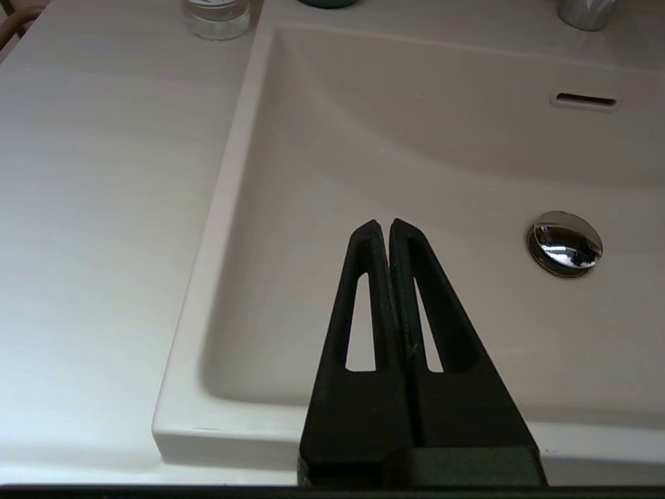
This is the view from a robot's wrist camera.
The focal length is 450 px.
Prompt: What gripper opening do I need for the chrome drain plug @ column 564, row 244?
[A] 30 mm [B] 102 mm [C] 68 mm [D] 45 mm
Response: C

Prompt: what is distance of the sink basin @ column 457, row 137 to the camera
[A] 447 mm [B] 279 mm
Response: A

